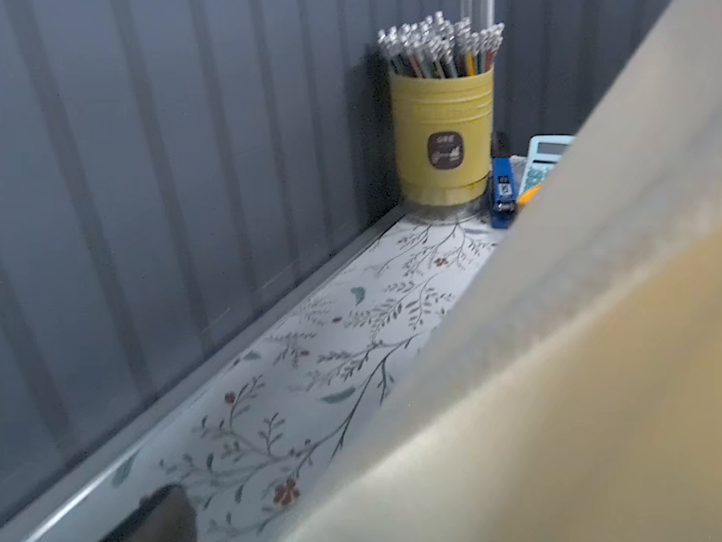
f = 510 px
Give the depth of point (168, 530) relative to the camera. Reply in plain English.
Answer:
Estimated at 0.098 metres.
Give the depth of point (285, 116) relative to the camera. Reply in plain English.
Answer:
Estimated at 0.465 metres.
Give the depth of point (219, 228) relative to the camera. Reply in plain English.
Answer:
Estimated at 0.430 metres.
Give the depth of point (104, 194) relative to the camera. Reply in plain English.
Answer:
Estimated at 0.353 metres.
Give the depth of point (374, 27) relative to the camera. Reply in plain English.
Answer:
Estimated at 0.543 metres.
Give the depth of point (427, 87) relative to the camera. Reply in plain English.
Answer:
Estimated at 0.486 metres.
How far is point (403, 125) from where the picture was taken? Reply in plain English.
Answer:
Approximately 0.524 metres.
